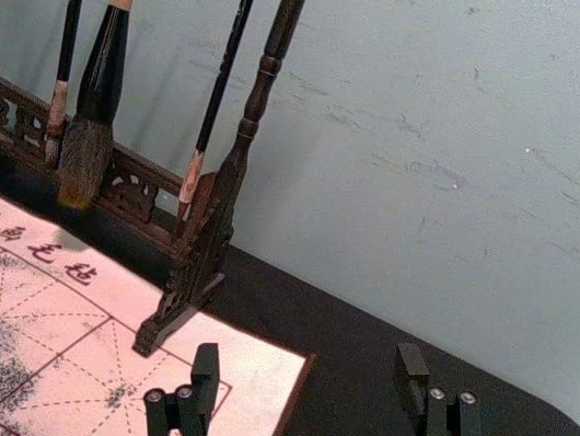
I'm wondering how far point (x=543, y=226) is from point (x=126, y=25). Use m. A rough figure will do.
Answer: 0.35
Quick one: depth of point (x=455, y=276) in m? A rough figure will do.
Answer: 0.40
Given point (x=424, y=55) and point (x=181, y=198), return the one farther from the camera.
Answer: point (x=424, y=55)
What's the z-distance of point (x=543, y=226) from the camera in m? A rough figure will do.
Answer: 0.36
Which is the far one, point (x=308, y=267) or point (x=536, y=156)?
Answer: point (x=308, y=267)
